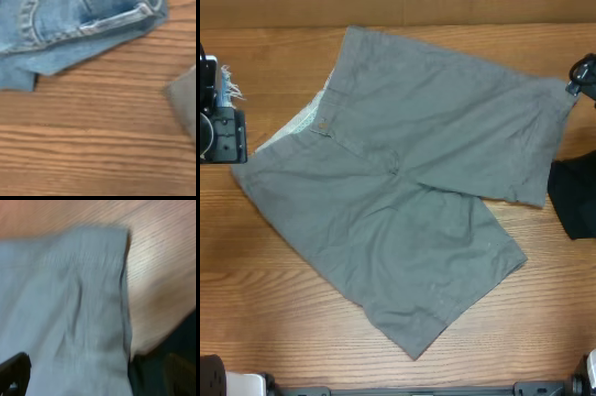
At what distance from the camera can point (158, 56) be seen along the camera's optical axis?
1.210 feet

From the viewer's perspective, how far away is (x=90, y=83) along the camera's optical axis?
38.8cm

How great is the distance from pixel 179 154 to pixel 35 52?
13.9 centimetres

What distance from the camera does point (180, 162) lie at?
354mm

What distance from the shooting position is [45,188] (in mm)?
394

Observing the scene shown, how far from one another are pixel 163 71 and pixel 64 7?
97 millimetres

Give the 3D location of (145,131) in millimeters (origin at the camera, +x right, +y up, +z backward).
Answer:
(40, -28, -367)

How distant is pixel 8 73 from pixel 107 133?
0.092m

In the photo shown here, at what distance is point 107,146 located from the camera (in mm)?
377

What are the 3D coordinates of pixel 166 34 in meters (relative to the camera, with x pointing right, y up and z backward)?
(0.058, 0.054, -0.369)

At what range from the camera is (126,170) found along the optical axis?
0.370 metres

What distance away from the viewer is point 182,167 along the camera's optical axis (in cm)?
35.3

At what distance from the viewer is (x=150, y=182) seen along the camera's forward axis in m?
0.362

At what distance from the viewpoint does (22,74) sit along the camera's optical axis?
1.249ft

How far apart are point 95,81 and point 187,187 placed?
0.396ft

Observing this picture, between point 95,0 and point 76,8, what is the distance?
1.6 centimetres

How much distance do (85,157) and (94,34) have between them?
0.346 ft

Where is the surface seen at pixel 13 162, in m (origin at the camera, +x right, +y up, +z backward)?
(-0.072, -0.058, -0.406)
